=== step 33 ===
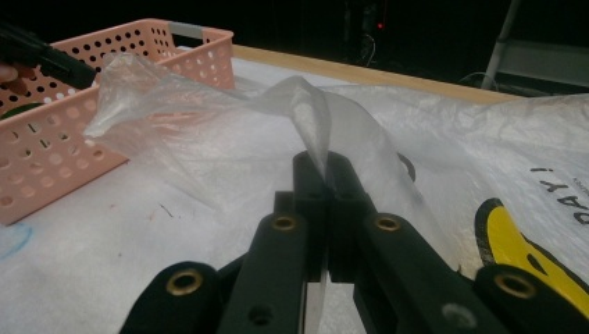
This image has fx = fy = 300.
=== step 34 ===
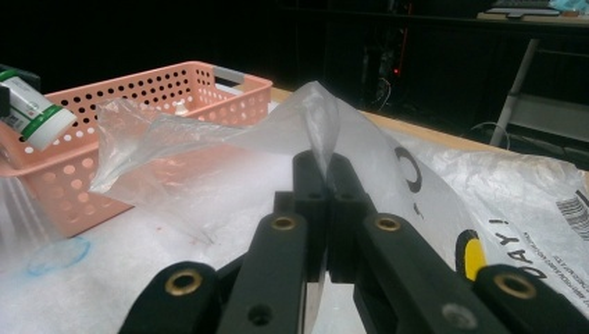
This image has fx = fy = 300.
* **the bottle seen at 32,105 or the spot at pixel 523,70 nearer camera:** The bottle seen at 32,105
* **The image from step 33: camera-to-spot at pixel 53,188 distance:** 26.5 cm
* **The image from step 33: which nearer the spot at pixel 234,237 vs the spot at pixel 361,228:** The spot at pixel 361,228
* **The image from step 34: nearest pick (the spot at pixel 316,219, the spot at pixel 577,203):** The spot at pixel 316,219
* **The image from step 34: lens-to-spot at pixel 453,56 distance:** 157.1 cm
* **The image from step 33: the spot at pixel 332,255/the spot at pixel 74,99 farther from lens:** The spot at pixel 74,99
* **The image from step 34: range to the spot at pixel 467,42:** 149.3 cm
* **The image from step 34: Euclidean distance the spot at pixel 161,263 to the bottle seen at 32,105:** 16.4 cm
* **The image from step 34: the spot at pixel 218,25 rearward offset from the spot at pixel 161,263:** 94.8 cm
